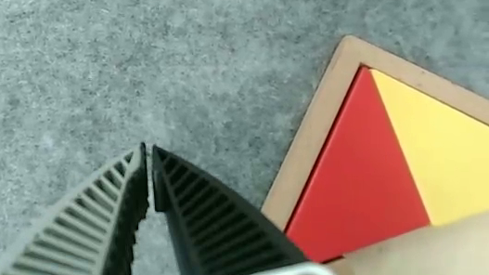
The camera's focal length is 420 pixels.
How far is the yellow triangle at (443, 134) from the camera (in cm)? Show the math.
True span ≈ 3.5 cm
Edge pixels: (402, 151), (477, 121)
Span in pixels = √((477 - 402)² + (151 - 121)²) = 81 px
Distance from the camera = focal length × true span / span in pixels = 420 × 3.5 / 81 = 18.1 cm
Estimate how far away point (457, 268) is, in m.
0.17
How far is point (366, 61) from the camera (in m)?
0.18
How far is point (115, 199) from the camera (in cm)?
10.4
